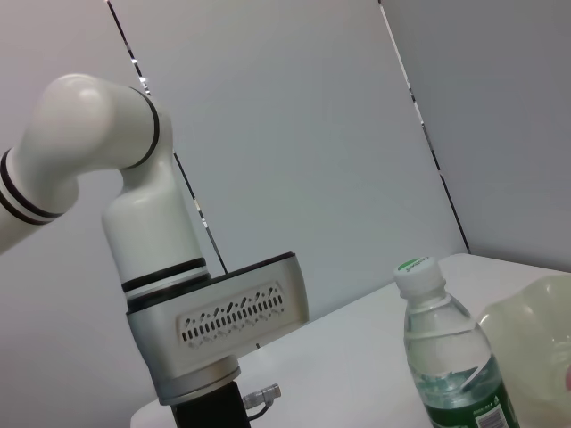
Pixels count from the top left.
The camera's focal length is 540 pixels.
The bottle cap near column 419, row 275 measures 3.0 centimeters across.
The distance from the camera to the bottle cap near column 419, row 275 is 37.1 centimeters.
